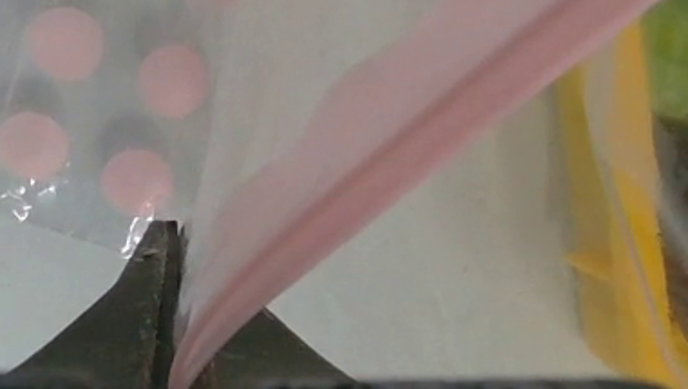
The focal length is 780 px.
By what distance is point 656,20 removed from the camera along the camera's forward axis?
27.8cm

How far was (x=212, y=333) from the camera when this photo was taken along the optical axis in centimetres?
9.2

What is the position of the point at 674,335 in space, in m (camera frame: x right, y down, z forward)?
(0.118, 0.051, 0.316)

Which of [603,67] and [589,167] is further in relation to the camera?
[589,167]

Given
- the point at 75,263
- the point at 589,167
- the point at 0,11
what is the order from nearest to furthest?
1. the point at 0,11
2. the point at 75,263
3. the point at 589,167

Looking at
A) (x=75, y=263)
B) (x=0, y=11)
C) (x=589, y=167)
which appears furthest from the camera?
(x=589, y=167)

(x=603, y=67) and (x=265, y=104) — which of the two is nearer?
(x=603, y=67)

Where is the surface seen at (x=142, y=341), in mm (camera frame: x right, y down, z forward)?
(-24, 17, 89)

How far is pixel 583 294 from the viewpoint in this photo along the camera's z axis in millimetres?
340

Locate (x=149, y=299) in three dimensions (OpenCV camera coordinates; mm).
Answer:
(-26, 14, 104)

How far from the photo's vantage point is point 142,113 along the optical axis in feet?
0.93

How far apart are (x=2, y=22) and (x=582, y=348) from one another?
0.27 meters

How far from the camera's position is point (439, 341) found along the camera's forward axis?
33.6 cm

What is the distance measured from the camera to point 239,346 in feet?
0.29

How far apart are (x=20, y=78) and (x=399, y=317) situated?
0.18 meters

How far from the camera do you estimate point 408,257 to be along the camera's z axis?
1.067 ft

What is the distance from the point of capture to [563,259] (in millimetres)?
344

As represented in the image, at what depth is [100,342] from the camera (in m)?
0.09

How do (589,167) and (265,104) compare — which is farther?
(589,167)

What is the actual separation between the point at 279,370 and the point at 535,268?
0.27m

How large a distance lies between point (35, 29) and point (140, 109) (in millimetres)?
49
